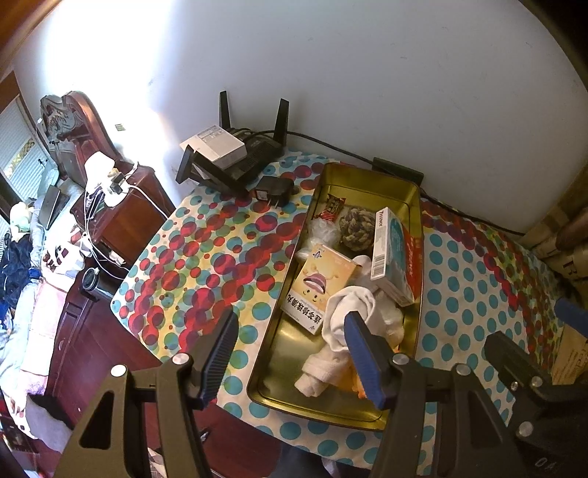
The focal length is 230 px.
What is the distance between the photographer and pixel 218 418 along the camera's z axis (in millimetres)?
705

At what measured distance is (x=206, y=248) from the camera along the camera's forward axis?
325mm

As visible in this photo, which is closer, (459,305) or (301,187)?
(459,305)

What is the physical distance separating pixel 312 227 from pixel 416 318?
0.17m

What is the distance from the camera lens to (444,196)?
0.35m

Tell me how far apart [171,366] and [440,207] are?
1.425ft

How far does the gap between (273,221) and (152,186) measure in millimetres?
780

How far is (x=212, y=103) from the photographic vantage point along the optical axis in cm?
41.0

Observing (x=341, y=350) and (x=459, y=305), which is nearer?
(x=341, y=350)

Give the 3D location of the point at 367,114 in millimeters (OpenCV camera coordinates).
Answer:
(129, -229, 309)

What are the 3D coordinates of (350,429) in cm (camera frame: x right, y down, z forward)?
(6.8, 20.2, 19.3)

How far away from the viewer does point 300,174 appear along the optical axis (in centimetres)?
38.6

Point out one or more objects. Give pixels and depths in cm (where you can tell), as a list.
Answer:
- gold metal tin (417, 206): 28.1 cm
- white cloth (336, 315): 19.5 cm
- cluttered wooden nightstand (121, 206): 69.6 cm
- red snack packet (333, 208): 31.4 cm
- black power adapter (274, 191): 33.7 cm
- rope ball (355, 226)

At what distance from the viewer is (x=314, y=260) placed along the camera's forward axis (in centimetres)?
23.0

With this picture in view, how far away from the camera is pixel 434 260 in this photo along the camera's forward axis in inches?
11.37

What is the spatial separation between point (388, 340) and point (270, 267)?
0.579 ft

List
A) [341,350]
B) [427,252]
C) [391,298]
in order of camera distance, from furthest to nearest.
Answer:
[427,252], [391,298], [341,350]

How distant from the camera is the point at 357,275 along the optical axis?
0.23 meters
